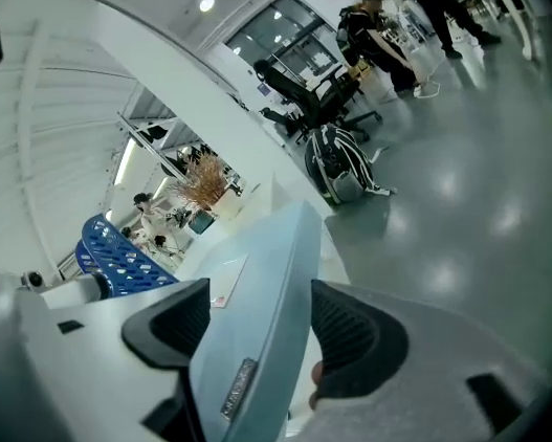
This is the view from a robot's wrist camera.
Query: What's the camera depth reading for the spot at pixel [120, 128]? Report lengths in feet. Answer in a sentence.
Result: It's 5.4 feet away.
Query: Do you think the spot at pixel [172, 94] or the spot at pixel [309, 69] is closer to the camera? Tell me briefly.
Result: Should be the spot at pixel [172, 94].
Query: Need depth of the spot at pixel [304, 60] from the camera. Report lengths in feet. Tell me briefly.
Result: 12.5 feet, roughly.
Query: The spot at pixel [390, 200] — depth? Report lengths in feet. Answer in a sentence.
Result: That's 2.3 feet.
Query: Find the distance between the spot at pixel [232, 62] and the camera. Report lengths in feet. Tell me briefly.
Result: Somewhere near 12.0 feet.
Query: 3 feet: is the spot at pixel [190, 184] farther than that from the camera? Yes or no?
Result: no
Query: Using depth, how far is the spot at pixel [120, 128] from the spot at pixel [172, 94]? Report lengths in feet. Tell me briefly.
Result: Approximately 8.1 feet.
